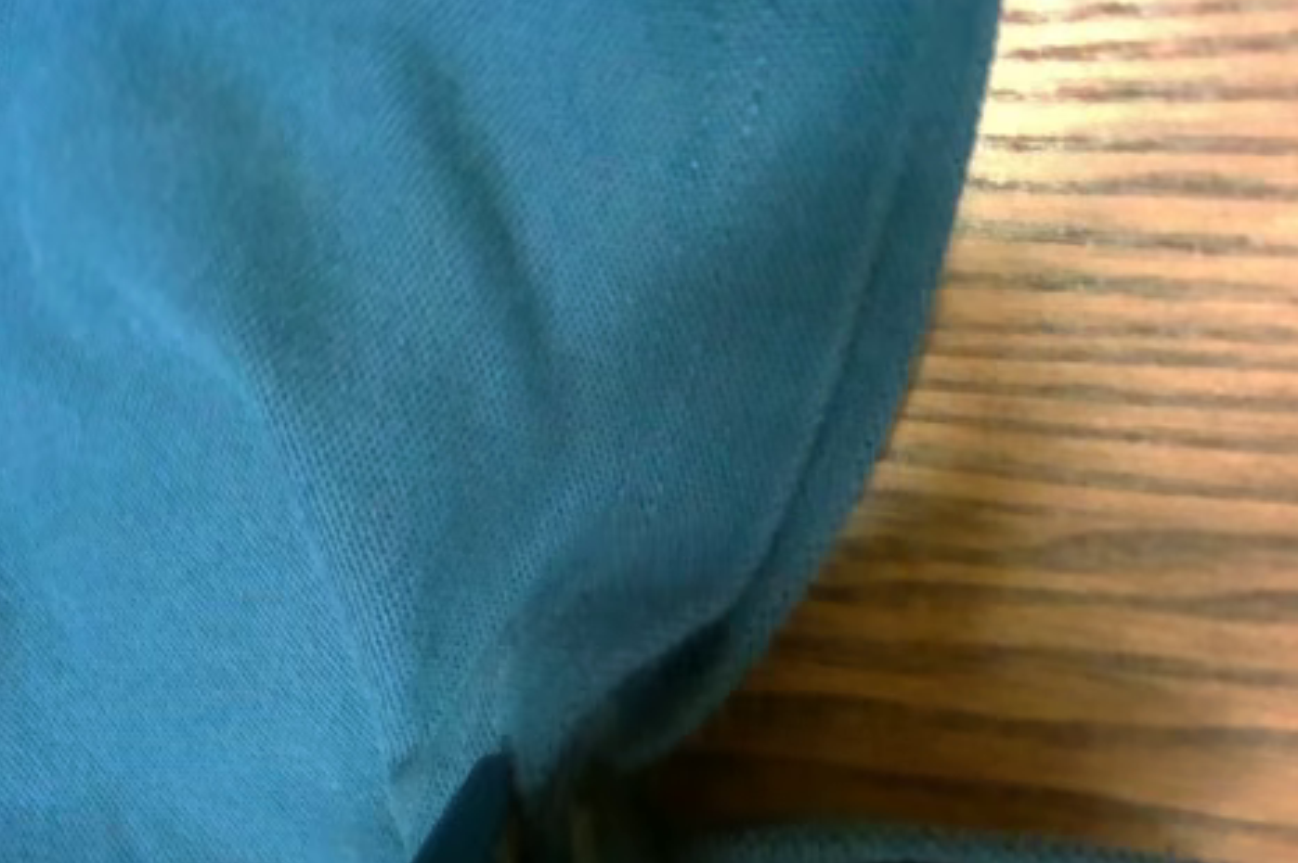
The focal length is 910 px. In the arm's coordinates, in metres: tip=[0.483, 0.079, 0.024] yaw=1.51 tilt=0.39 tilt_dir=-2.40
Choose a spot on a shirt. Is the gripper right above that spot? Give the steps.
Shirt: at (218, 396)
Spot straight below the gripper: (569, 759)
Offset right in the image ≈ -0.052 m
Offset up in the image ≈ 0.040 m
Image right, in the arm's axes = (cos(yaw), sin(yaw)) = (cos(1.51), sin(1.51)) = (0.061, 0.998)
Image up, in the arm's axes = (-sin(yaw), cos(yaw)) = (-0.998, 0.061)
Move = offset right × image right + offset up × image up = -0.052 × (0.061, 0.998) + 0.040 × (-0.998, 0.061) = (-0.043, -0.049) m
New position = tip + move = (0.483, 0.079) + (-0.043, -0.049) = (0.440, 0.030) m
Length of the move = √((-0.043)² + (-0.049)²) = 0.065 m
Lined up (within 0.02 m)? 0.065 ≥ 0.02, so no
